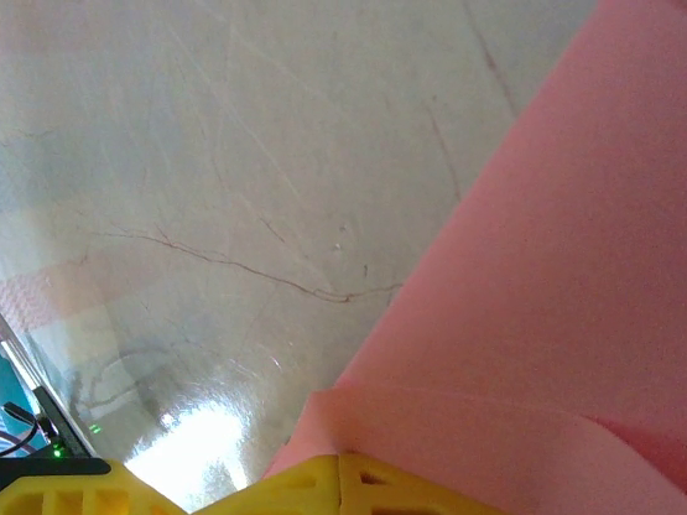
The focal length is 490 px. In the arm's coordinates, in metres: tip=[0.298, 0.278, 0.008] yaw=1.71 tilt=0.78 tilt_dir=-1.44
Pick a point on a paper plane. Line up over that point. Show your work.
Paper plane: at (588, 298)
Spot straight below the gripper: (349, 476)
Offset right in the picture ≈ 0.035 m
Offset up in the picture ≈ 0.052 m
Picture right, in the arm's axes = (cos(yaw), sin(yaw)) = (cos(1.71), sin(1.71)) = (-0.139, 0.990)
Picture up, in the arm's axes = (-sin(yaw), cos(yaw)) = (-0.990, -0.139)
Move = offset right × picture right + offset up × picture up = 0.035 × (-0.139, 0.990) + 0.052 × (-0.990, -0.139) = (-0.056, 0.027) m
Target = tip + move = (0.298, 0.278) + (-0.056, 0.027) = (0.242, 0.305) m
Length of the move = √((-0.056)² + 0.027²) = 0.062 m
Lined up to begin with (within 0.02 m)? 0.062 ≥ 0.02, so no
